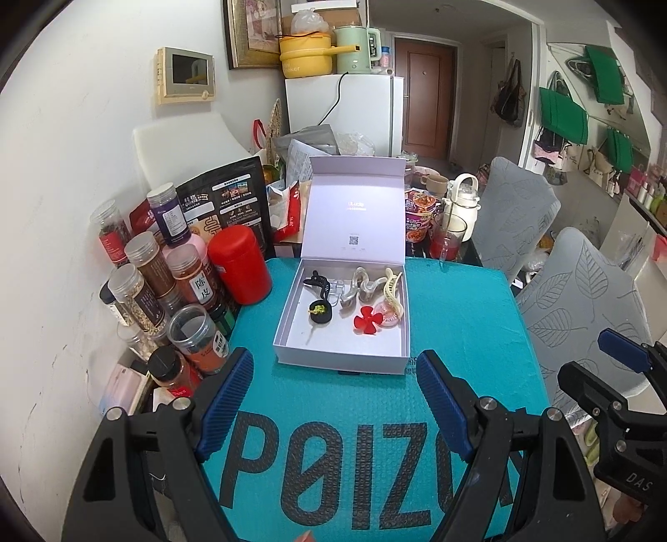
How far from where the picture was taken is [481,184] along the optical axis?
2.034 m

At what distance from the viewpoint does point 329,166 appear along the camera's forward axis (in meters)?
0.563

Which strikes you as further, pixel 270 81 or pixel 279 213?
pixel 270 81

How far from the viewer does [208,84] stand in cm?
48.0

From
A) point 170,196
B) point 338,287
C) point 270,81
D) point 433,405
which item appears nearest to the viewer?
point 433,405

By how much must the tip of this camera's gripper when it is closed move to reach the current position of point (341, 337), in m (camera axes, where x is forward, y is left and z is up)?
(0.336, -0.017, -0.067)

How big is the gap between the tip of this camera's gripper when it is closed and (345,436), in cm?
28.6

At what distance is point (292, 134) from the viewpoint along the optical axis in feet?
2.168

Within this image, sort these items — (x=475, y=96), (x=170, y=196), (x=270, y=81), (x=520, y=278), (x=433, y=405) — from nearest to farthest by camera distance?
(x=433, y=405), (x=170, y=196), (x=270, y=81), (x=520, y=278), (x=475, y=96)

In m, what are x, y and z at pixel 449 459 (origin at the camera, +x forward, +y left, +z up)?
(0.288, -0.178, -0.268)

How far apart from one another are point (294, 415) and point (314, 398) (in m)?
0.045

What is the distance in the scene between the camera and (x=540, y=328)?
1.556 feet

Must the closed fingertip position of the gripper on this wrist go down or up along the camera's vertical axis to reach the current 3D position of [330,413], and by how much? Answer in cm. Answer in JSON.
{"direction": "down", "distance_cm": 17.1}

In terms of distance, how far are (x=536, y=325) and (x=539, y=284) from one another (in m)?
0.108

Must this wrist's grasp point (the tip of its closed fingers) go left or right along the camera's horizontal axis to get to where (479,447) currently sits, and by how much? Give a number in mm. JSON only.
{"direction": "right", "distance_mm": 42}

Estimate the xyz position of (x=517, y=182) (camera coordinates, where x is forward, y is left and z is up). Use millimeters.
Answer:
(719, -693, 371)

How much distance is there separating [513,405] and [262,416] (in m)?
0.434

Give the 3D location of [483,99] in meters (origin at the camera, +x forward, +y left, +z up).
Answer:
(2.041, -1.791, 2.159)

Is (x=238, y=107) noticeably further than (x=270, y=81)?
No

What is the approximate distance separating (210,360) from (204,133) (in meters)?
0.568

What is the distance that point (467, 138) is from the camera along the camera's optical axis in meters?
2.726

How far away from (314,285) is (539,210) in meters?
0.731

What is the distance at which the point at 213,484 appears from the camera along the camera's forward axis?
267 millimetres

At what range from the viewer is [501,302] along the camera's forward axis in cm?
48.7

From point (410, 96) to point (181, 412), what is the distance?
4.133 metres

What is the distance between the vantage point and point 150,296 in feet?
1.096

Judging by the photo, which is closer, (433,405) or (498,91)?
(433,405)
